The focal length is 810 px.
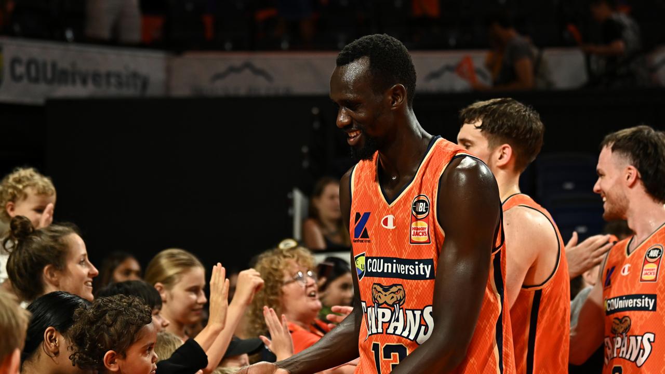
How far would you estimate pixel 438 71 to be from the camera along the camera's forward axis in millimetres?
10531

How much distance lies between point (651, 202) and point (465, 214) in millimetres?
1688

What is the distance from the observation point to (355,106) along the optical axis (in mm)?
2496

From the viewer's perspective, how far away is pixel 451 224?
2.38 meters

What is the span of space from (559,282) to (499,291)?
733 millimetres

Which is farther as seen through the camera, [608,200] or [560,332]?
[608,200]

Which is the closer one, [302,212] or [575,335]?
[575,335]

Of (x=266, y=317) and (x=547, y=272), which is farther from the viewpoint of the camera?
(x=266, y=317)

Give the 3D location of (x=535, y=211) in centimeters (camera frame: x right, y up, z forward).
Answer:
(80, -10, 321)

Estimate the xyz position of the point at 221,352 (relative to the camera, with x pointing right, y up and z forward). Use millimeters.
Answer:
(-547, -817, 4020)

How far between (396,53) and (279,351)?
1.85 metres

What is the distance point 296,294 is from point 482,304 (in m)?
2.56

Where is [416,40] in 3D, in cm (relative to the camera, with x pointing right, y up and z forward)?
(118, 205, 1143)

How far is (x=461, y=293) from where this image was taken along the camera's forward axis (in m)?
2.33

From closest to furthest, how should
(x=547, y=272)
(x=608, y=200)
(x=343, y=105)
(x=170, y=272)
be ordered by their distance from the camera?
1. (x=343, y=105)
2. (x=547, y=272)
3. (x=608, y=200)
4. (x=170, y=272)

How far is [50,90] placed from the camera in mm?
10164

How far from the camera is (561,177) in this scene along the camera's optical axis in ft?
31.4

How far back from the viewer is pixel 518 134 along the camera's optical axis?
3393 millimetres

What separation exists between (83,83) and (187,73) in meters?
1.35

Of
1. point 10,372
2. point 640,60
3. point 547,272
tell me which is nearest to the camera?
point 10,372

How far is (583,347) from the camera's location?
3828mm

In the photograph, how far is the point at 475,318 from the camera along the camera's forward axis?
236cm

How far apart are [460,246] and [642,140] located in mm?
1730
